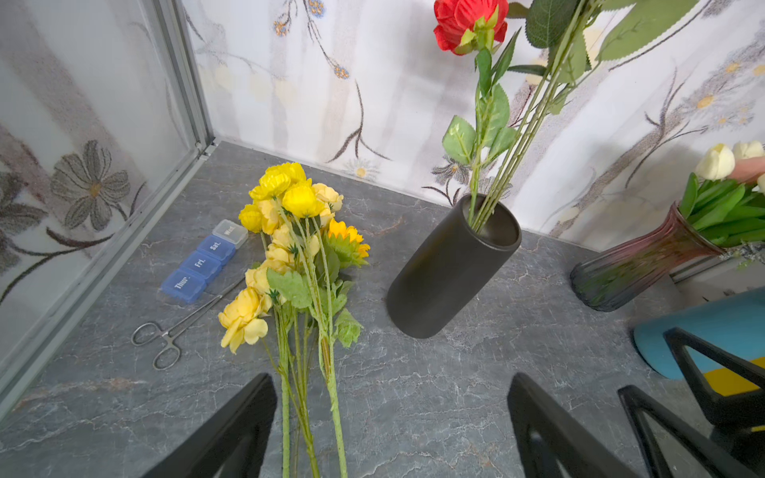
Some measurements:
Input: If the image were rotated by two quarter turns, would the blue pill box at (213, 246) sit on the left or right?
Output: right
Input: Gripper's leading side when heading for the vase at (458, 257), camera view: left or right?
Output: right
